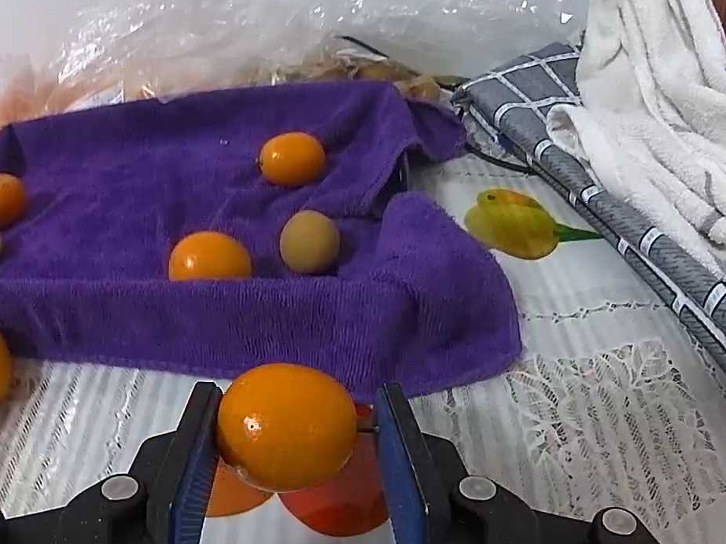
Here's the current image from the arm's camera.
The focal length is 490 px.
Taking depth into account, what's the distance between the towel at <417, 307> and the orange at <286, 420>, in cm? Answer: ~7.7 centimetres
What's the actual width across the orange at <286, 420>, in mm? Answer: ~31 millimetres
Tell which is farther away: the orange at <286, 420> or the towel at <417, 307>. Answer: the towel
